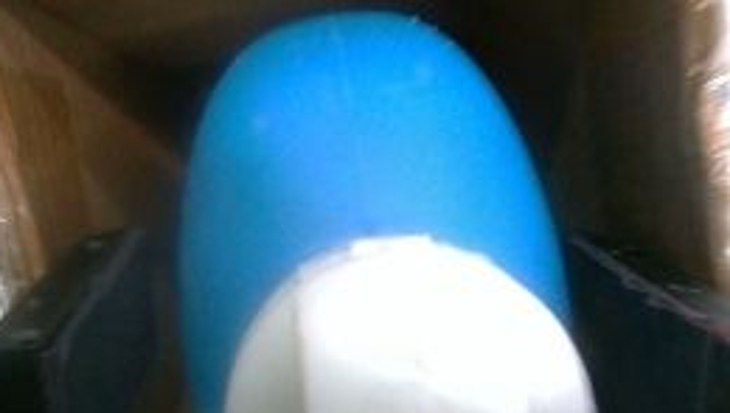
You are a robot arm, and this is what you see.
Q: What's the 3D distance the point at [21, 147] to the point at [711, 290]?
A: Between the point at [21, 147] and the point at [711, 290], the distance is 9 cm.
Q: Which is farther away in this picture, the point at [113, 282] or the point at [63, 43]?
A: Given the point at [113, 282] and the point at [63, 43], the farther one from the lens is the point at [63, 43].
Q: Does the point at [94, 186] or the point at [21, 147] sit farther from the camera?
A: Between the point at [94, 186] and the point at [21, 147], the greater distance from the camera belongs to the point at [94, 186].
Q: Find the depth of the point at [189, 7].
A: The photo places the point at [189, 7] at a depth of 12 cm.
Q: Would you say the point at [711, 290] sits under 14 cm away from the camera? (yes/no)
A: yes
Q: Find the depth of the point at [593, 96].
A: The point at [593, 96] is at a depth of 11 cm.
